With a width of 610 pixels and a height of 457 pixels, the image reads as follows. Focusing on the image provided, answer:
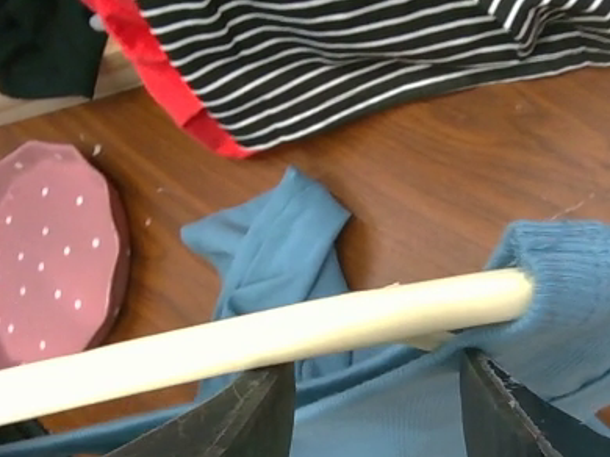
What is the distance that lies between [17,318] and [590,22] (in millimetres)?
483

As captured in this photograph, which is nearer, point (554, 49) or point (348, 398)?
point (348, 398)

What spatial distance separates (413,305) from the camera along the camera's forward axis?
0.390ft

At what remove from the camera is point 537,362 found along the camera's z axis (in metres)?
0.137

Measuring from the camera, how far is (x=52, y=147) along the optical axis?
0.524 metres

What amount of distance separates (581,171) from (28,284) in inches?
17.37

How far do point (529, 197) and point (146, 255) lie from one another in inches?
11.34

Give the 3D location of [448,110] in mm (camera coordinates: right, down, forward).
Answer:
(85, -70, 365)

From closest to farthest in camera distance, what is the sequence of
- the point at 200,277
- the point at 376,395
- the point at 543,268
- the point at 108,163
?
the point at 543,268, the point at 376,395, the point at 200,277, the point at 108,163

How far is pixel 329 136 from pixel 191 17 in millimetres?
118

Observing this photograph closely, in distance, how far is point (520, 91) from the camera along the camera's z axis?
1.123ft

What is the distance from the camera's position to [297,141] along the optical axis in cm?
42.0

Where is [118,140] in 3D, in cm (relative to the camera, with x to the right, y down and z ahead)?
(-14.6, -6.9, 51.7)

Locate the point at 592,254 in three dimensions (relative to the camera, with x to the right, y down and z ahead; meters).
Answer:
(0.058, 0.005, 0.118)

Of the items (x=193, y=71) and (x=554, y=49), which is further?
(x=193, y=71)

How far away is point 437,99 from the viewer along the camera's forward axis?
1.211 ft

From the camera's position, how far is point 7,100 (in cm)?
54.4

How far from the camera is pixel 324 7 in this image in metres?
0.313

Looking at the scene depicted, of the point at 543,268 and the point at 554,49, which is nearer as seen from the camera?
the point at 543,268

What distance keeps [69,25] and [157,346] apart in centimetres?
40.8

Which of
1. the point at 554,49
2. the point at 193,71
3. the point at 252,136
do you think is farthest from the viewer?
the point at 252,136

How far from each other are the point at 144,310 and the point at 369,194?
20.1 centimetres

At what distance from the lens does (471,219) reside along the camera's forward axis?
346 mm
